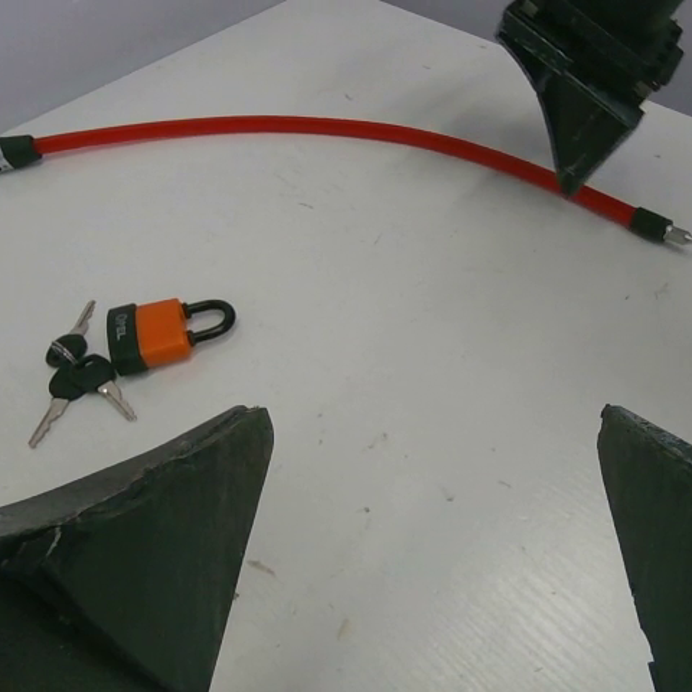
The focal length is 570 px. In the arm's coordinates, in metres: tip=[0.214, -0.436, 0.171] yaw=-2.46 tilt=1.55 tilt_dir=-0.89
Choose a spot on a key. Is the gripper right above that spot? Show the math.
Key: pixel (94, 374)
Spot straight below the gripper: (429, 585)
Offset right in the image ≈ -0.199 m
Offset up in the image ≈ 0.113 m
Image right, in the arm's axes = (cos(yaw), sin(yaw)) = (cos(-2.46), sin(-2.46)) = (-0.777, -0.630)
Image up, in the arm's axes = (-sin(yaw), cos(yaw)) = (0.630, -0.777)
Move = offset right × image right + offset up × image up = -0.199 × (-0.777, -0.630) + 0.113 × (0.630, -0.777) = (0.226, 0.038) m
New position = tip + move = (0.214, -0.436) + (0.226, 0.038) = (0.440, -0.398) m
Length of the move = √(0.226² + 0.038²) = 0.229 m
Lined up (within 0.02 m)? 0.229 ≥ 0.02, so no
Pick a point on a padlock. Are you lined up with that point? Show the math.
Padlock: pixel (149, 335)
Spot straight below the gripper: (429, 585)
Offset right in the image ≈ -0.167 m
Offset up in the image ≈ 0.131 m
Image right, in the arm's axes = (cos(yaw), sin(yaw)) = (cos(-2.46), sin(-2.46)) = (-0.777, -0.630)
Image up, in the arm's axes = (-sin(yaw), cos(yaw)) = (0.630, -0.777)
Move = offset right × image right + offset up × image up = -0.167 × (-0.777, -0.630) + 0.131 × (0.630, -0.777) = (0.212, 0.003) m
New position = tip + move = (0.214, -0.436) + (0.212, 0.003) = (0.426, -0.433) m
Length of the move = √(0.212² + 0.003²) = 0.212 m
Lined up (within 0.02 m)? 0.212 ≥ 0.02, so no
